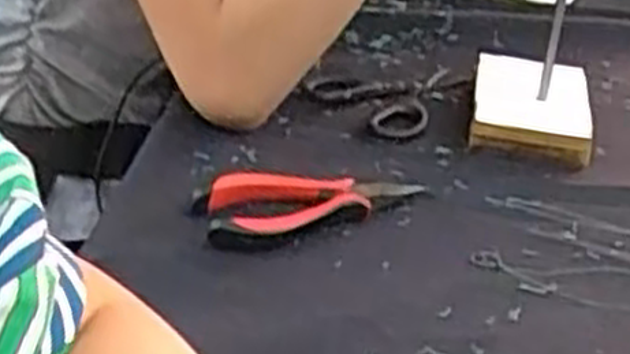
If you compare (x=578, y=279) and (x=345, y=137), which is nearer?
(x=578, y=279)

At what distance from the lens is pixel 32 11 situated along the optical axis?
650mm

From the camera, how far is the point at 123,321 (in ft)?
1.065

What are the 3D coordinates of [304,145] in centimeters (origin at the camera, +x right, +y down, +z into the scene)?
(-0.6, -1.7, 58.6)

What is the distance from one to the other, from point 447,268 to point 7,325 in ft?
0.894

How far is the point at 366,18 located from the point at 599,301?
31.1 cm

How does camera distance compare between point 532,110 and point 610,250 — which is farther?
point 532,110

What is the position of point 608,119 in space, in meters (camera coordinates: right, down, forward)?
(0.190, -0.037, 0.679)

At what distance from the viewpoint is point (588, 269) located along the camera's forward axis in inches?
20.04

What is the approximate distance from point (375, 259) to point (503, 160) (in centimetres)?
12.1

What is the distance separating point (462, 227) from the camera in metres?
0.530

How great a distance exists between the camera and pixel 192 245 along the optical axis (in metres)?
0.503

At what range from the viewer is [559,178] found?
0.577m

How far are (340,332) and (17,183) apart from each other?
0.197 m

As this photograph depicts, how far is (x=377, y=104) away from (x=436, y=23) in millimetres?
133

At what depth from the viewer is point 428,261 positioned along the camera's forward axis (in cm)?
50.6

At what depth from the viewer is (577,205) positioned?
21.89 inches

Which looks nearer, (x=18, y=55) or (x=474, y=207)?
(x=474, y=207)

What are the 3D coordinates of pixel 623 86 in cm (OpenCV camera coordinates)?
(20.6, -6.0, 69.6)

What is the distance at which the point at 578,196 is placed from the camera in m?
0.563

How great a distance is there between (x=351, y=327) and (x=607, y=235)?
158mm

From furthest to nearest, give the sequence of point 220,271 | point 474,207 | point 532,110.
point 532,110
point 474,207
point 220,271

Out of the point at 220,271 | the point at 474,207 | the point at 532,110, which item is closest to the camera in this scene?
the point at 220,271
